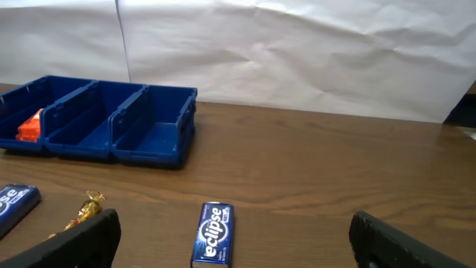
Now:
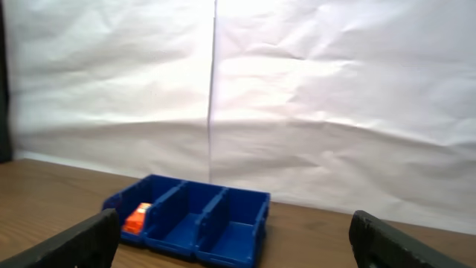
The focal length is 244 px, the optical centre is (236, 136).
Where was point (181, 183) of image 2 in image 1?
[90, 83]
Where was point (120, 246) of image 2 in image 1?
[16, 157]
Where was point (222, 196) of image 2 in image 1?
[142, 93]
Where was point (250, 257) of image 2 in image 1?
[175, 149]
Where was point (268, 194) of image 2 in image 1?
[194, 89]
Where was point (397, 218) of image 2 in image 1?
[318, 109]
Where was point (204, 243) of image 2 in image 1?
[122, 142]
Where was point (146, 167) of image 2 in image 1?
[44, 71]
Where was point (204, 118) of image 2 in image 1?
[113, 3]
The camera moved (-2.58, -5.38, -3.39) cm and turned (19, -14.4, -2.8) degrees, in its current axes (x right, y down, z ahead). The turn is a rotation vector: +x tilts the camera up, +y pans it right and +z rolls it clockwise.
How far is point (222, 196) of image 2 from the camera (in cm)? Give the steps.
In image 1: (142, 93)
Lens distortion: small
Without the rotation = (142, 93) rotated by (-19, 14.4, 2.8) degrees = (208, 172)
Parallax in y = 172 − 196 = -24 px
Pixels from centre = 172 − 136 = 36 px
Depth = (focal length × move down − pixels from centre × move ahead) / parallax = (244 × (-5.38) − 36 × (-3.39)) / (-24) = (-1312.72 − (-122.04)) / (-24) = -1190.68 / (-24) = 49.6 cm
